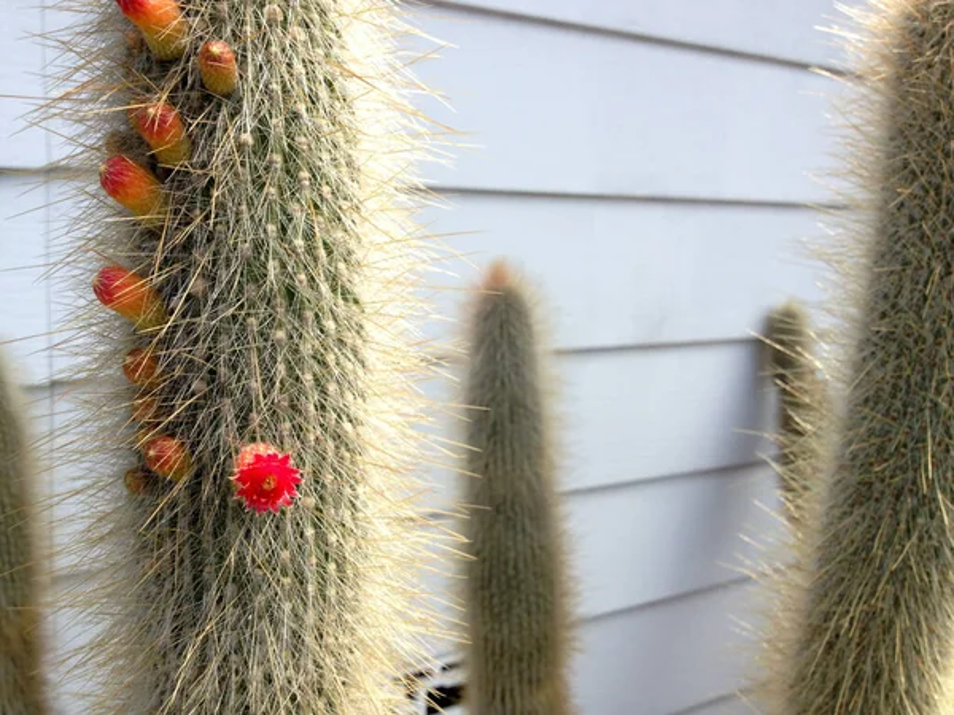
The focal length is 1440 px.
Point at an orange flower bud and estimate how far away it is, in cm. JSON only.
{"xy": [129, 296], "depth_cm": 42.1}
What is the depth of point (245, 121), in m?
0.423
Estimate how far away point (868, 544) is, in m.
0.589
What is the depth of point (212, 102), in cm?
42.5
